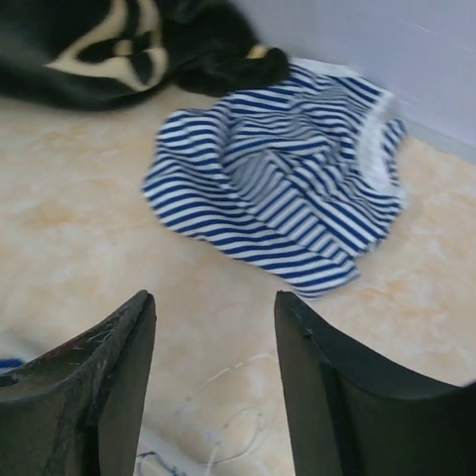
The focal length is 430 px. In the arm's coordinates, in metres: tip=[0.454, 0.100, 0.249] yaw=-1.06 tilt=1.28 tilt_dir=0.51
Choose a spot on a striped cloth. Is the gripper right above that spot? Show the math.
Striped cloth: at (270, 182)
Going straight down, the gripper lands at: (218, 373)
Offset right in the picture ≈ 0.043 m
Offset up in the picture ≈ 0.152 m
Picture right, in the arm's axes = (cos(yaw), sin(yaw)) = (cos(-1.06), sin(-1.06)) = (0.489, -0.872)
Picture up, in the arm's axes = (-sin(yaw), cos(yaw)) = (0.872, 0.489)
Move = offset right · picture right + offset up · picture up = 0.043 · (0.489, -0.872) + 0.152 · (0.872, 0.489) = (0.154, 0.037) m
New position = tip + move = (0.454, 0.100) + (0.154, 0.037) = (0.608, 0.137) m
Length of the move = √(0.154² + 0.037²) = 0.158 m
Lined up (within 0.02 m)? 0.158 ≥ 0.02, so no
